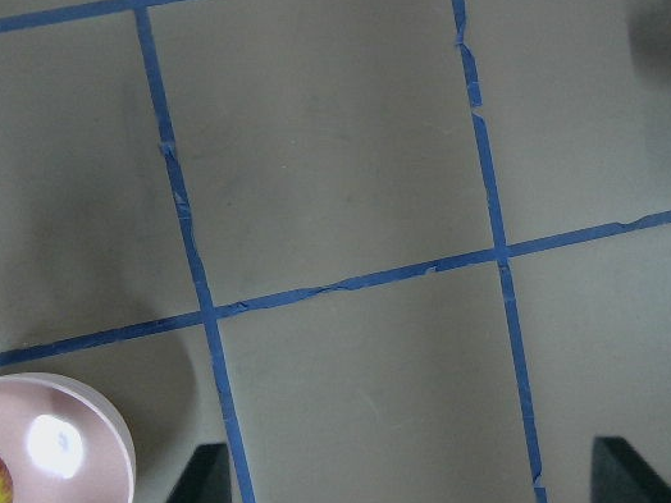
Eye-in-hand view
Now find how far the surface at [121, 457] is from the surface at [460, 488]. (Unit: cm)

approx. 27.1 cm

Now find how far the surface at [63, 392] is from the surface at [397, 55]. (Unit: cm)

approx. 35.7 cm

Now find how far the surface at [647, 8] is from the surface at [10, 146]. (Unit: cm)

approx. 50.1 cm

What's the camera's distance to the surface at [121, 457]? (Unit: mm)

approx. 466 mm

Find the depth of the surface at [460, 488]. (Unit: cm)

approx. 49.1 cm

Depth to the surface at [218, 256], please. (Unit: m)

approx. 0.458 m

